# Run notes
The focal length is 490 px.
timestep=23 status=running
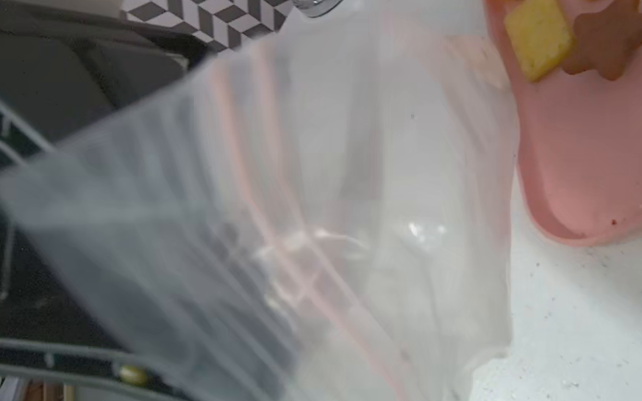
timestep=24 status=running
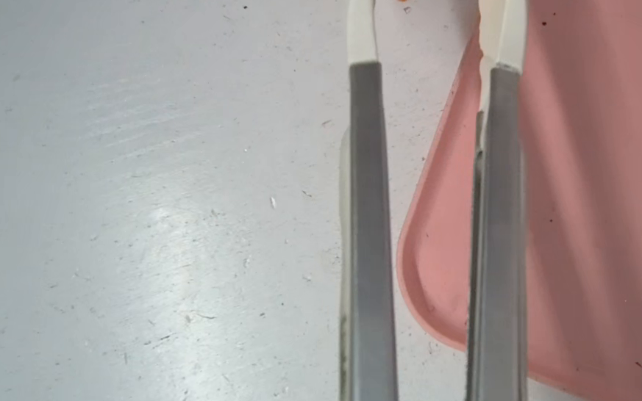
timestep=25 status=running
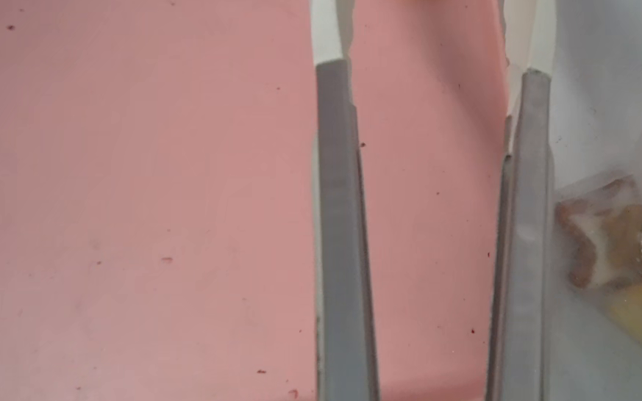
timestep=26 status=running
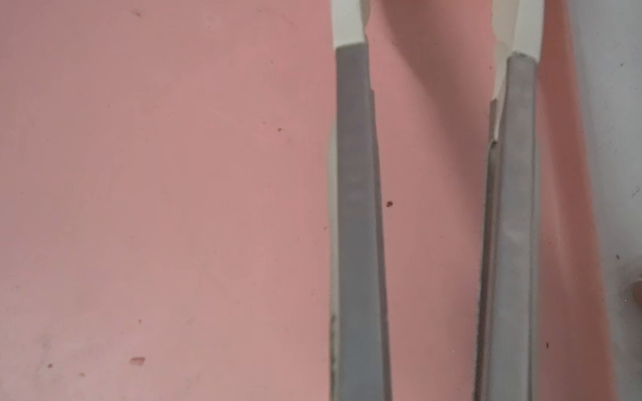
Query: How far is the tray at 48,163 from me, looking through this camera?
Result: Roughly 0.156 m from the viewpoint.
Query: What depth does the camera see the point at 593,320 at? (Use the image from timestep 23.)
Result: 0.207 m, roughly.
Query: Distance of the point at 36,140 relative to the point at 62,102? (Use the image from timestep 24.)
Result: I'd say 0.020 m.
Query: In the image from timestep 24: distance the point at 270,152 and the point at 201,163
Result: That's roughly 0.032 m.
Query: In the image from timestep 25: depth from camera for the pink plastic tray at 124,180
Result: 0.196 m.
